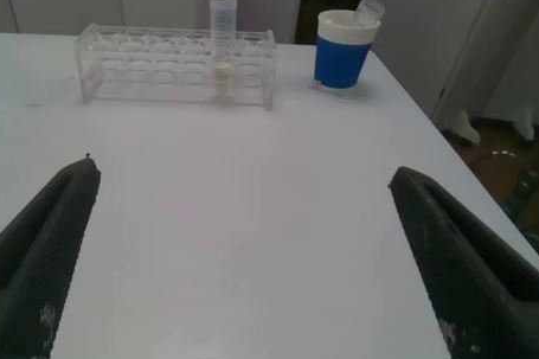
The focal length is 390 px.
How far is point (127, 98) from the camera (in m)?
0.492
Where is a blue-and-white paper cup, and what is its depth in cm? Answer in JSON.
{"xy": [346, 38], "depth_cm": 47.2}
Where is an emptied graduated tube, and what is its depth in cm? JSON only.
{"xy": [222, 2], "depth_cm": 42.5}
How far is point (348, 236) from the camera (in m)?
0.319
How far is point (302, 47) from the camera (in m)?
0.649
